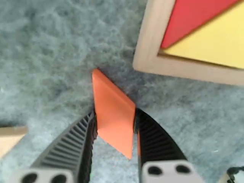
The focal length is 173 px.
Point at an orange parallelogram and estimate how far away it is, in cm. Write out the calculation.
Position in the image: (113, 110)
Edges: (96, 115), (135, 111)
Span in pixels = √((135 − 96)² + (115 − 111)²) = 39 px
True span ≈ 2.4 cm
Depth = focal length × true span ÷ span in pixels = 173 × 2.4 ÷ 39 = 10.6 cm
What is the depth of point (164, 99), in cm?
11.2
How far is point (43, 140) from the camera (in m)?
0.12
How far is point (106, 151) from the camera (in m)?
0.13
